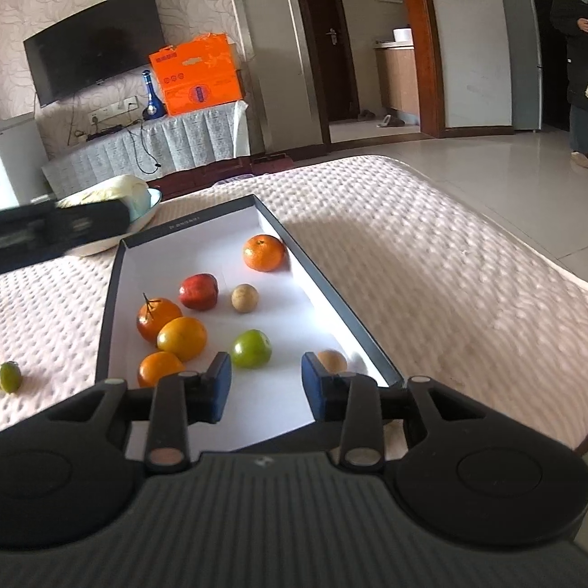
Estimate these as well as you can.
Between the mandarin at [263, 252] and the pink quilted cover at [441, 281], the one that comes first in depth is the pink quilted cover.
By my estimate, the yellow-orange fruit at [182, 338] is 23.6 centimetres from the camera.
The small tan fruit at [245, 297] is approximately 2.4 centimetres in width.
From the camera's viewpoint, the farther of the red fruit at [199, 292] and the green fruit at [251, 348] is the red fruit.
The width across the red fruit at [199, 292] works out to 3.5 centimetres.
From the viewpoint of this photo, the shallow box at [116, 290] is 30.5 centimetres away.
